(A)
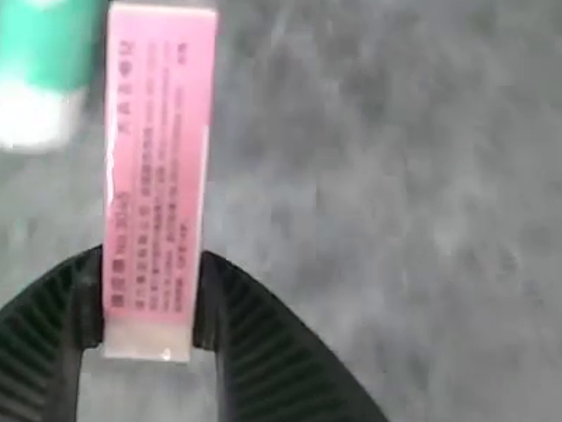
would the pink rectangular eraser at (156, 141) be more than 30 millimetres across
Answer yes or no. no
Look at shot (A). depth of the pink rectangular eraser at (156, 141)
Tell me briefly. Its depth is about 104 millimetres.
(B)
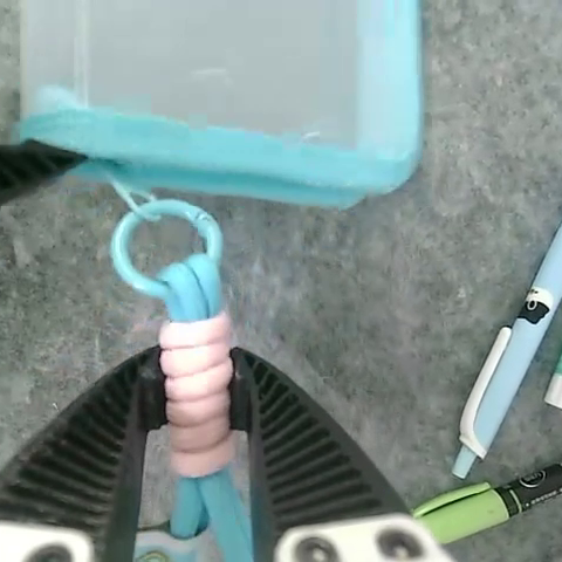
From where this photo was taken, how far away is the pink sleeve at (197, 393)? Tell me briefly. Depth: 122 millimetres.
